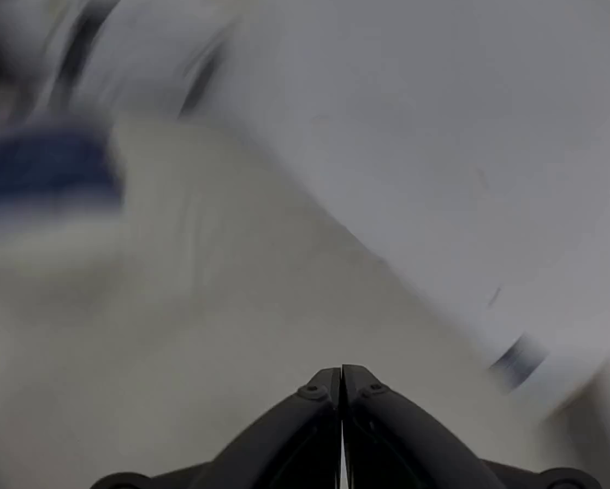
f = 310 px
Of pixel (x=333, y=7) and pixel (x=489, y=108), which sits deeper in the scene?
The more distant is pixel (x=333, y=7).
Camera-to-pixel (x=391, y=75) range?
Its depth is about 104 cm.
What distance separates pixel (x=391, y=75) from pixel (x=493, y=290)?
I get 92 cm.
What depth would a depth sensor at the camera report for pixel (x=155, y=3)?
Pixel (x=155, y=3) sits about 83 cm away.
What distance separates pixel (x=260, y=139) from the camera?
That's 133 cm.
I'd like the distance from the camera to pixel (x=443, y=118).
Roughly 99 cm.
